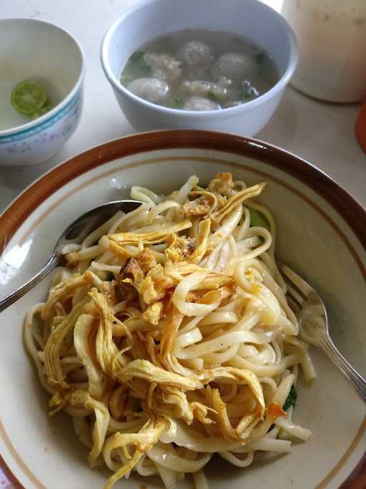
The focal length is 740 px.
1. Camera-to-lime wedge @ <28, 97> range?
about 51.1 centimeters
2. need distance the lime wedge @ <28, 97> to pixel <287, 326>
about 23.9 centimeters
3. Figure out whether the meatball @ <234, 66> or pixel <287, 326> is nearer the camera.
pixel <287, 326>
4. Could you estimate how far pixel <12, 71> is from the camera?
about 52.9 centimeters
